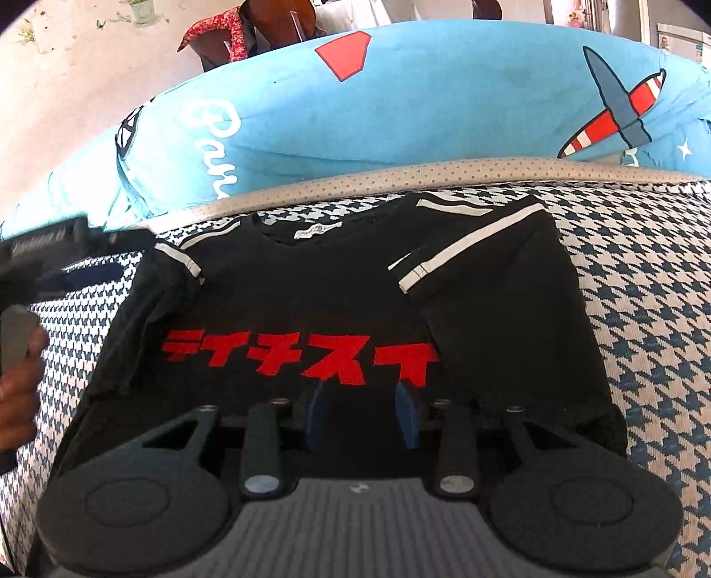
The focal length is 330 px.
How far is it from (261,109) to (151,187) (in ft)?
0.669

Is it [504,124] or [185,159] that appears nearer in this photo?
[504,124]

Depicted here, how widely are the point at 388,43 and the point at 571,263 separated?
27.8cm

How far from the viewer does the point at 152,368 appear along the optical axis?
0.230 metres

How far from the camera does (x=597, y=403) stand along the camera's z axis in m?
0.120

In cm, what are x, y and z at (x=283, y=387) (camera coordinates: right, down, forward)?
(-4.6, 4.8, 19.6)

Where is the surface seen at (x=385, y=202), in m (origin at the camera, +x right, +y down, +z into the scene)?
(0.024, -0.095, 0.287)

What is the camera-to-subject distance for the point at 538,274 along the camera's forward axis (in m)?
0.185

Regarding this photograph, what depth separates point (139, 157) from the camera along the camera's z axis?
14.16 inches

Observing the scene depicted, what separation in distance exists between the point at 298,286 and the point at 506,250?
0.486ft

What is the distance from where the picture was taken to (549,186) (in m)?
0.271

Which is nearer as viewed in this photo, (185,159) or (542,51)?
(542,51)

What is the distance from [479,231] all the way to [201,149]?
0.347m

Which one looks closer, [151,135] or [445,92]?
[445,92]

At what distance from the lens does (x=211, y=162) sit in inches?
14.08

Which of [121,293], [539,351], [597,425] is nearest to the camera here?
[597,425]

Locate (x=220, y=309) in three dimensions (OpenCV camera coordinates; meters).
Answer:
(-0.111, 0.001, 0.250)

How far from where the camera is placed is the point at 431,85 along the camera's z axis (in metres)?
0.276

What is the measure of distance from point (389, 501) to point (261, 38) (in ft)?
5.461

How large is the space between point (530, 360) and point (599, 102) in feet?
1.032

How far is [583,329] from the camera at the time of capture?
15.9 centimetres

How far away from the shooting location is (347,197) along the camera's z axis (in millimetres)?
335

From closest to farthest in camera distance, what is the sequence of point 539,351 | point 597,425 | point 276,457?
point 276,457 < point 597,425 < point 539,351
